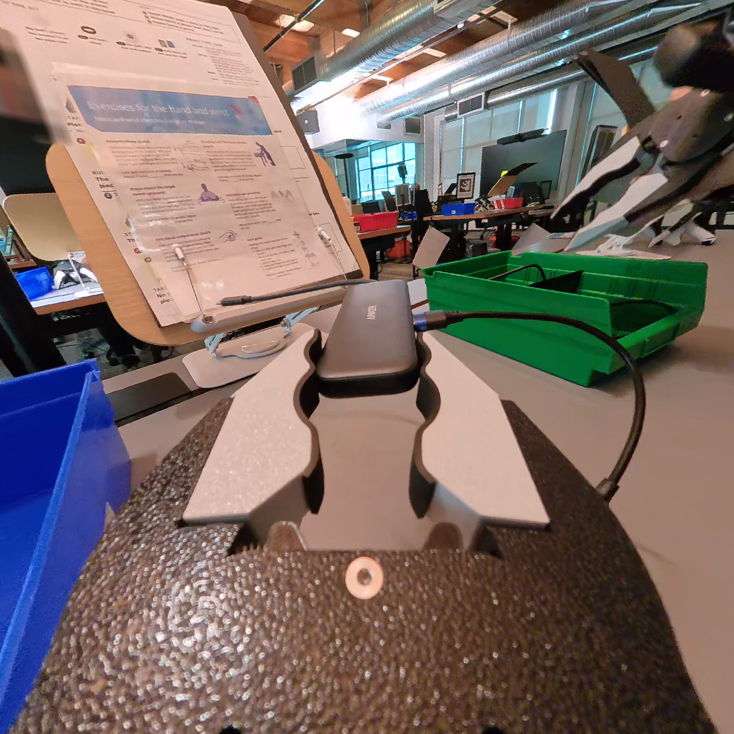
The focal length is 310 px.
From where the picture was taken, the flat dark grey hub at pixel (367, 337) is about 13 centimetres away.
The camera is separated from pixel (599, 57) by 82 centimetres.
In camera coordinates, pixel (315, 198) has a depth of 46 centimetres.
